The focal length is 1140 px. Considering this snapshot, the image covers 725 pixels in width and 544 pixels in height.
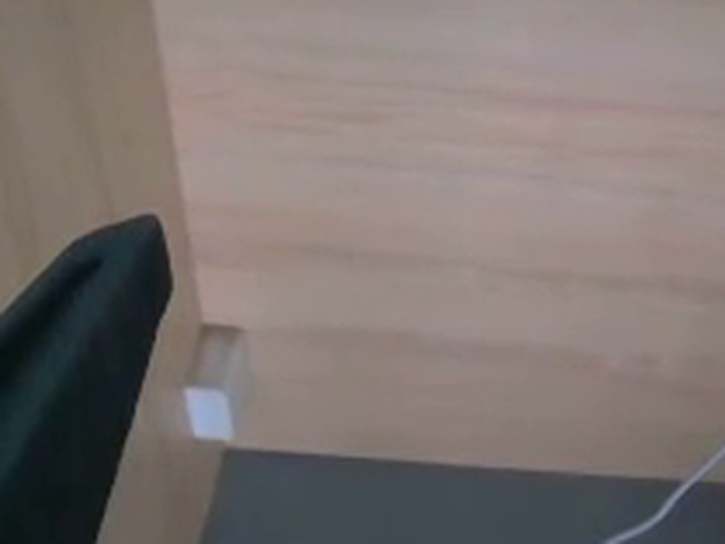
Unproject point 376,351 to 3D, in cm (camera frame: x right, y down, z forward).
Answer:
(2.0, 8.2, 117.2)

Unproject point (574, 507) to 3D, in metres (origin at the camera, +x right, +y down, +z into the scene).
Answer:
(0.236, 0.260, 1.250)

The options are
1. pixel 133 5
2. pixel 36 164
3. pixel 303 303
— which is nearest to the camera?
pixel 36 164

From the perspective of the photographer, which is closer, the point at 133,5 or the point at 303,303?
the point at 133,5

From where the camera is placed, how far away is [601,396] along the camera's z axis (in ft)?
3.883

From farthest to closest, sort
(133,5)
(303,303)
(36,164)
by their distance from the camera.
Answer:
(303,303) > (133,5) > (36,164)

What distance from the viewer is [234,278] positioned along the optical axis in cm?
111.9

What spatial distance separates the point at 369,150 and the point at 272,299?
0.213m

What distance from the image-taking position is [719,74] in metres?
0.892

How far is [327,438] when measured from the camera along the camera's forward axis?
4.209 feet

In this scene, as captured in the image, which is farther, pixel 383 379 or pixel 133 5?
pixel 383 379

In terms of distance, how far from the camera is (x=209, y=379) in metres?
1.125

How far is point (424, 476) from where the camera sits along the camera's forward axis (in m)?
1.288

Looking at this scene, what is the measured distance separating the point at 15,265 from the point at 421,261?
44.9cm

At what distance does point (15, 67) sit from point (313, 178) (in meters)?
0.369

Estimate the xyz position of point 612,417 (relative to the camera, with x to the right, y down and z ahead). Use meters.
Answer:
(0.268, 0.156, 1.206)

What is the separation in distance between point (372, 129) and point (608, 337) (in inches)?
12.96

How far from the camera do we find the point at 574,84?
3.005 feet

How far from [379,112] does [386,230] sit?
13.2 centimetres

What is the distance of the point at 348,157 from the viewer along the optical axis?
3.278 feet

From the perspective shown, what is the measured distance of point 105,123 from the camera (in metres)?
0.838

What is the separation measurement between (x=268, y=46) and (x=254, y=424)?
19.27 inches
